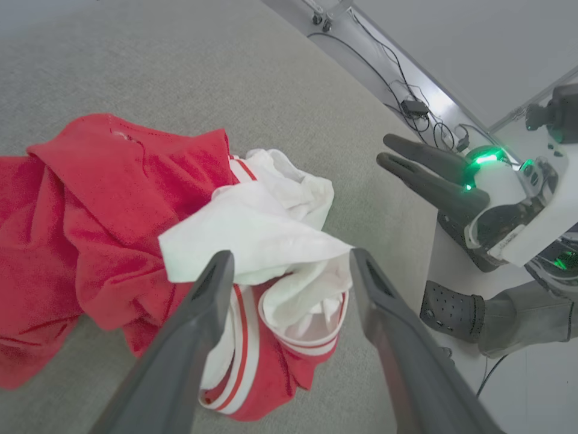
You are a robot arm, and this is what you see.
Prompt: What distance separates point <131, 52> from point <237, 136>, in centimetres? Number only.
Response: 13.3

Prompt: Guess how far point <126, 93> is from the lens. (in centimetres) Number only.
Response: 25.3

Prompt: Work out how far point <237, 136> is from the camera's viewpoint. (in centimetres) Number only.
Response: 28.1

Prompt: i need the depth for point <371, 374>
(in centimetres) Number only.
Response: 25.6

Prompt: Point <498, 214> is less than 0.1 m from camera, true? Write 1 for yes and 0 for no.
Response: 0

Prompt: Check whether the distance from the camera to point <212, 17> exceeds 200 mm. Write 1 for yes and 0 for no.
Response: 1

